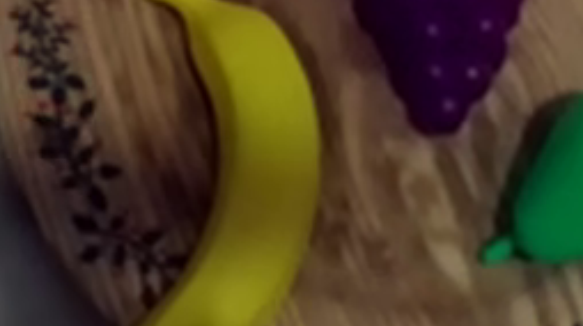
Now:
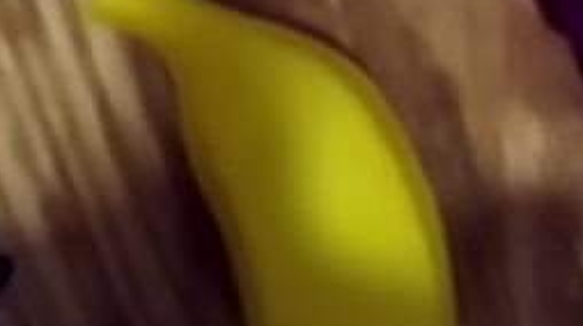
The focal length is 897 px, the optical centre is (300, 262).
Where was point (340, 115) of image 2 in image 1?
[269, 26]
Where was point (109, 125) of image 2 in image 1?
[147, 48]
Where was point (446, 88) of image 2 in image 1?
[311, 52]
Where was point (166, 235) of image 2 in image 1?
[174, 102]
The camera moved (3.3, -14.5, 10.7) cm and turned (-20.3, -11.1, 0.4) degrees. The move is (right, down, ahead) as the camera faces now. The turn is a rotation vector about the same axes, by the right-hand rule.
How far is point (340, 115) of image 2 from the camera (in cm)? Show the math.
Match in image 1: (269, 26)
Lens distortion: too large to triangulate
Depth by eye ≈ 12.4 cm
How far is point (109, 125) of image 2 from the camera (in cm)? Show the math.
Match in image 1: (147, 48)
Lens distortion: too large to triangulate
Depth by eye ≈ 14.3 cm
